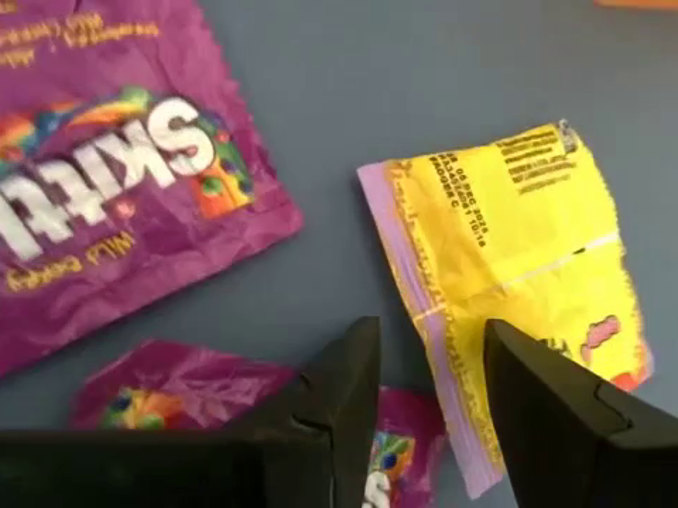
<question>Suppose I mirror this picture across its horizontal axis. Would the magenta packet located at x=112, y=195 then appear on the right or left? Answer in JSON.</question>
<answer>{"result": "left"}</answer>
<question>Suppose the magenta packet located at x=112, y=195 is to be moved into the yellow candy packet located at x=495, y=212's column of the photo. Is the needed shift toward the right? Answer in JSON.</question>
<answer>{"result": "yes"}</answer>
<question>If a hook dragged the yellow candy packet located at x=495, y=212 horizontally until it lined up with the picture's centre, would it move left or right? Answer in JSON.</question>
<answer>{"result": "left"}</answer>
